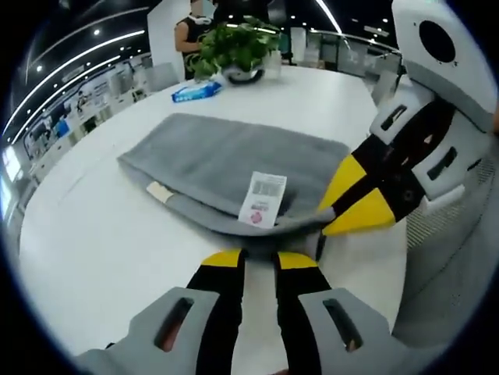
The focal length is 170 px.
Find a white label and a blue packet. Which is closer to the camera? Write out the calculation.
White label: at (263, 200), depth ≈ 14.2 cm
Blue packet: at (197, 91), depth ≈ 47.9 cm
Comparison: 14.2 < 47.9
Closer: white label
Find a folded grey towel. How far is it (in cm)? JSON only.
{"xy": [227, 159], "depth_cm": 19.7}
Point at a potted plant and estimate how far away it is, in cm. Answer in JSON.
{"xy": [234, 46], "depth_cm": 44.8}
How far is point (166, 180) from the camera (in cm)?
17.6
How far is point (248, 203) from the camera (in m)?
0.144
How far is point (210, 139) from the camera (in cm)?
23.1
